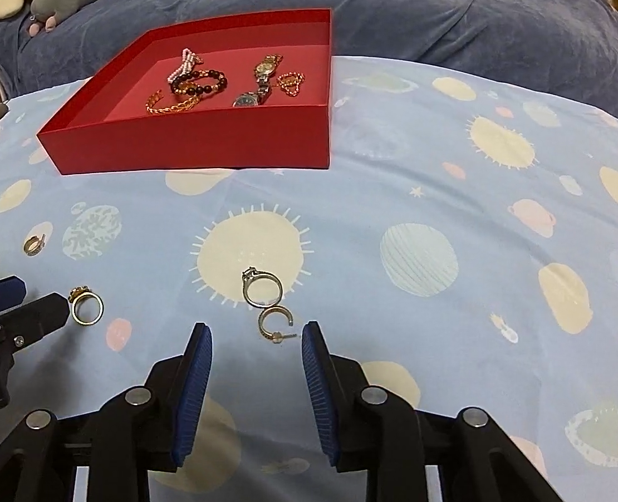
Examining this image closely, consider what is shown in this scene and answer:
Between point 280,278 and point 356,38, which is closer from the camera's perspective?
point 280,278

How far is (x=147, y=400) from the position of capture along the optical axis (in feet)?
0.23

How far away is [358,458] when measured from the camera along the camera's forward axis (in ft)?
0.23

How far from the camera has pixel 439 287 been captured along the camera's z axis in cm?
17.6

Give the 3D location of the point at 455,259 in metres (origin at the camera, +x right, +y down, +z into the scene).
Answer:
(0.085, 0.005, 0.186)

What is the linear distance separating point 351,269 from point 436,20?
0.72 m

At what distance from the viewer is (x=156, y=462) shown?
0.202 ft

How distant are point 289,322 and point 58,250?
172 mm

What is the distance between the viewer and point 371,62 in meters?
0.33

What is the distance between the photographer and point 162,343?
15.9 cm

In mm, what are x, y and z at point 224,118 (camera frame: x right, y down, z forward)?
(-51, -83, 199)

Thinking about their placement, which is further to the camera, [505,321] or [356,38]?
[356,38]

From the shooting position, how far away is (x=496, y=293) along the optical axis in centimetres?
17.1

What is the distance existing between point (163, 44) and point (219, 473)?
1.526 ft

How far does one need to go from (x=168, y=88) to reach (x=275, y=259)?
0.26m

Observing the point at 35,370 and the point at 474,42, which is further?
the point at 474,42

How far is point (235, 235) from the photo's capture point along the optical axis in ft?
0.66
